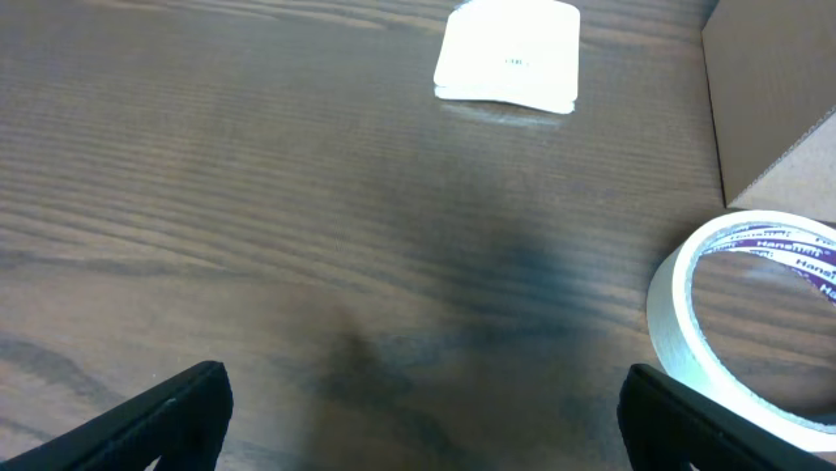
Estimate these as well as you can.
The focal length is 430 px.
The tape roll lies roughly eighteen centimetres from the fingertips.
